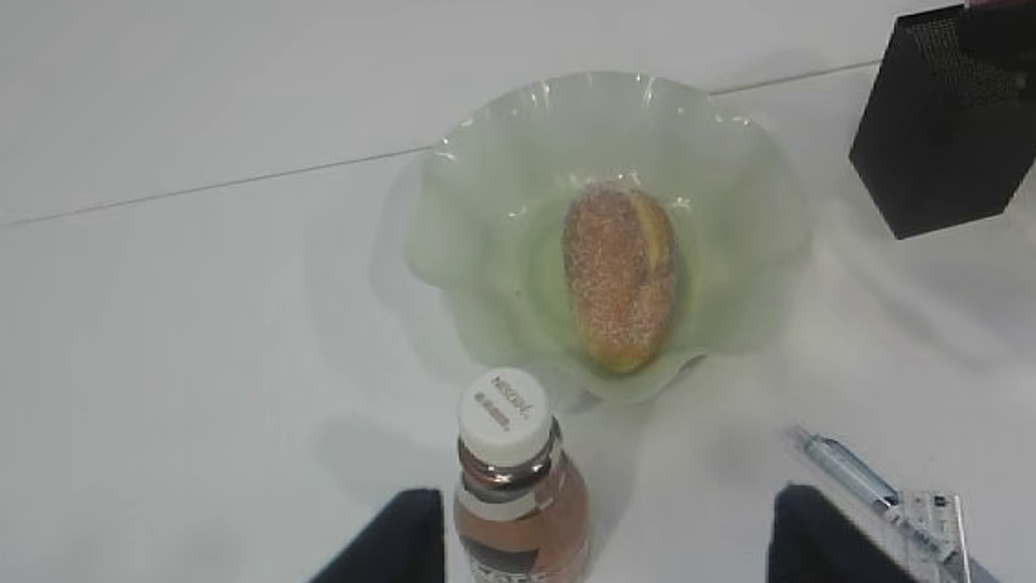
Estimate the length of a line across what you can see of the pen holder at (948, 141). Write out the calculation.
Real size ≈ 9.8 cm
Edges: (873, 89), (1022, 177)
Apparent size = √((1022 - 873)² + (177 - 89)²) = 173 px
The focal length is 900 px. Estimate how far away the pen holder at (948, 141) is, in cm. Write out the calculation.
Depth = focal length · real size / apparent size = 900 · 9.8 / 173 = 51.0 cm
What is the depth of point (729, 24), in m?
0.654
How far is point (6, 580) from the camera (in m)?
0.443
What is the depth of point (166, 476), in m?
0.471
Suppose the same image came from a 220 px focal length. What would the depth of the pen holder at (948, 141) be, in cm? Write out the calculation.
Depth = focal length · real size / apparent size = 220 · 9.8 / 173 = 12.5 cm
